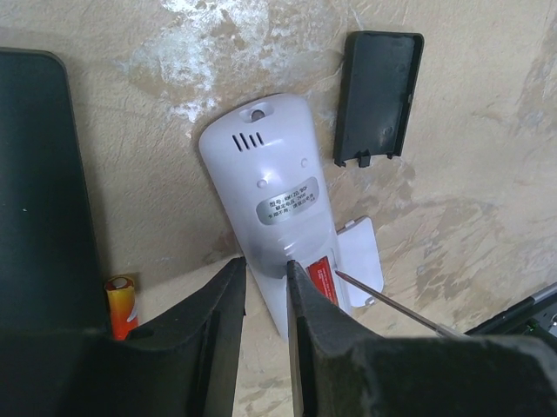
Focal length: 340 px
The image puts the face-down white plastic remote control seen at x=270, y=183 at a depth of 12.4 cm.
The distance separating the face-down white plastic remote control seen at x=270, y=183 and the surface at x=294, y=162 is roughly 1.2 cm.
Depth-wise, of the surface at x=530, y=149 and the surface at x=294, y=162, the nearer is the surface at x=294, y=162.
